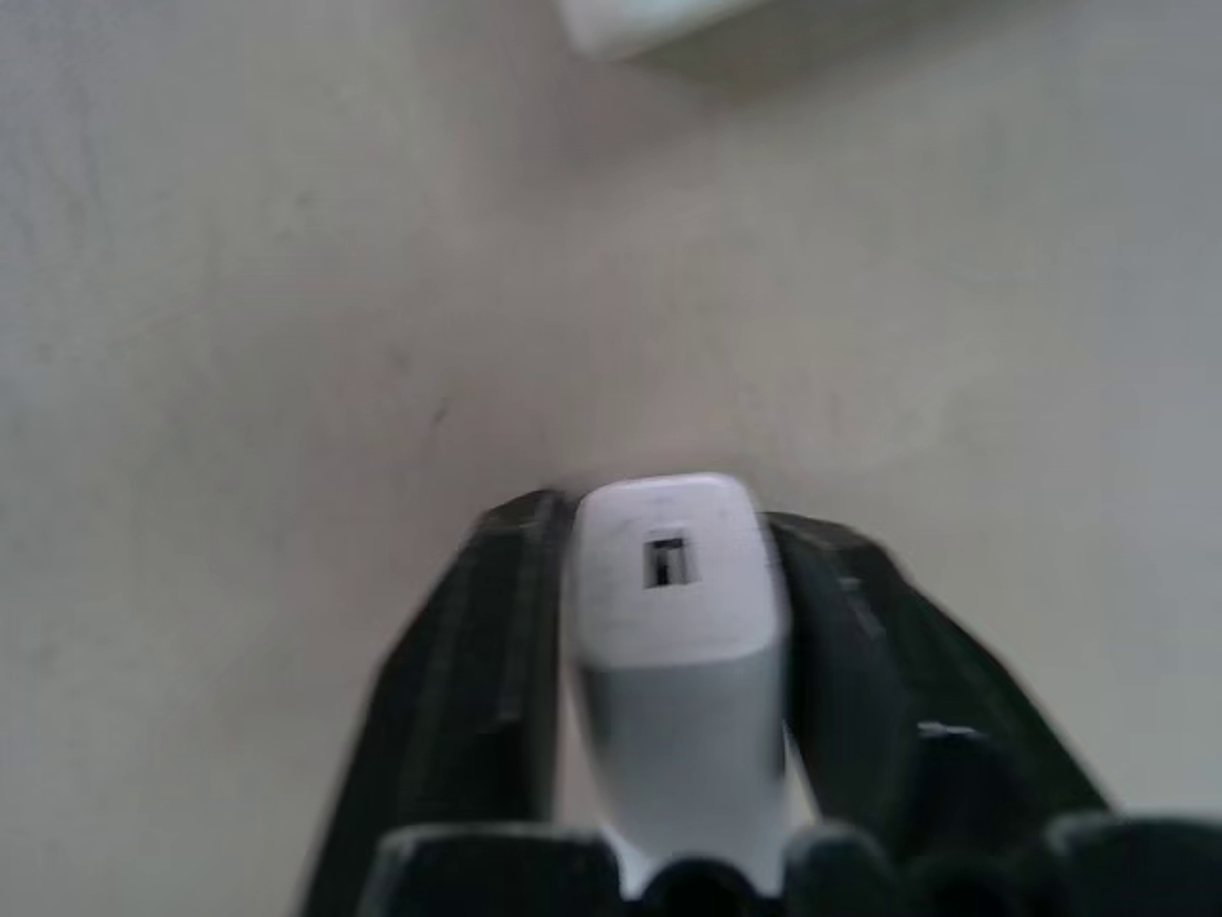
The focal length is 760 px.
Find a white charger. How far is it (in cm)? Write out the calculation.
Position in the image: (676, 606)
Opposite edges: (581, 681), (783, 681)
Size in the image = 783 - 581 = 202 px
Actual size ≈ 2.2 cm
Distance = focal length × actual size / size in the image = 760 × 2.2 / 202 = 8.3 cm
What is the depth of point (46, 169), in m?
0.086
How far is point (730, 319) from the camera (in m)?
0.102
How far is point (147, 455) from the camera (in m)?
0.101
